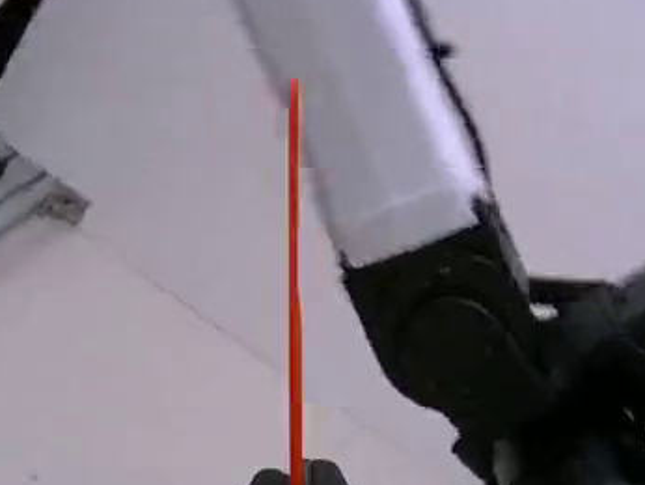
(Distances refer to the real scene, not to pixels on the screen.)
The estimated distance from pixel [370, 71] to pixel [32, 275] is 570 millimetres.
In camera coordinates, pixel [370, 71] has a depth of 240 millimetres.
Comparing how far pixel [32, 275] and pixel [632, 357] are from the camera, the nearer is pixel [632, 357].
The depth of pixel [392, 90] is 241 millimetres.
